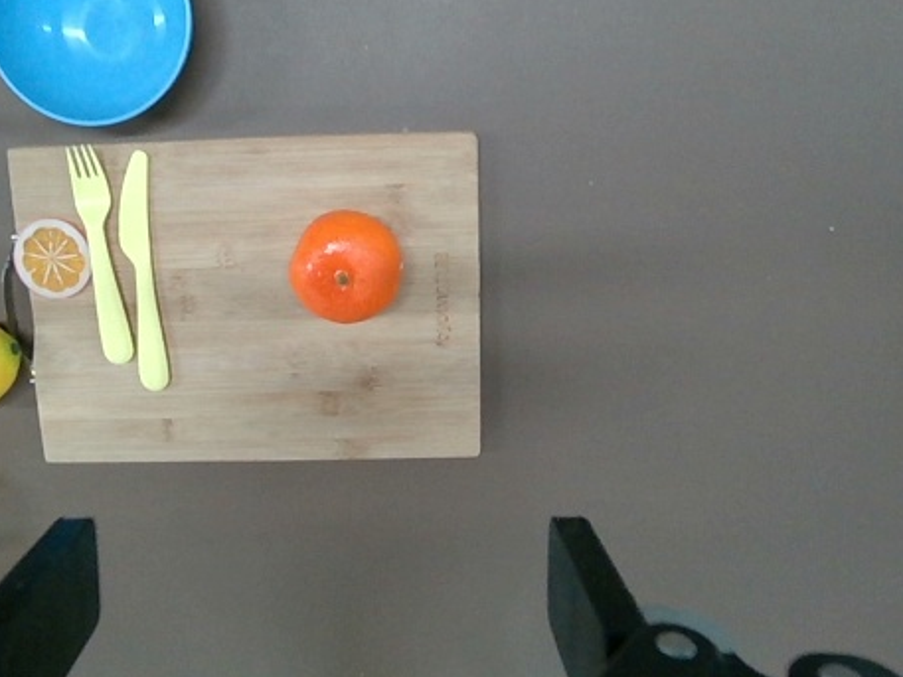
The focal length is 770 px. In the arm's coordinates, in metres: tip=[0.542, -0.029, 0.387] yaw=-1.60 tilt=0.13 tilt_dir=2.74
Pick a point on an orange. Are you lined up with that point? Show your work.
Orange: at (348, 257)
Spot straight below the gripper: (382, 232)
Gap right in the picture ~ -0.021 m
Gap up in the picture ~ -0.012 m
Picture right, in the arm's axes = (cos(yaw), sin(yaw)) = (cos(-1.60), sin(-1.60)) = (-0.029, -1.000)
Picture up, in the arm's axes = (-sin(yaw), cos(yaw)) = (1.000, -0.029)
Move = gap right * picture right + gap up * picture up = -0.021 * (-0.029, -1.000) + (-0.012) * (1.000, -0.029) = (-0.011, 0.021) m
Goal = tip + move = (0.542, -0.029) + (-0.011, 0.021) = (0.531, -0.008) m
Distance to move = sqrt((-0.011)**2 + 0.021**2) = 0.024 m
Lined up (within 0.02 m)? 0.024 >= 0.02, so no
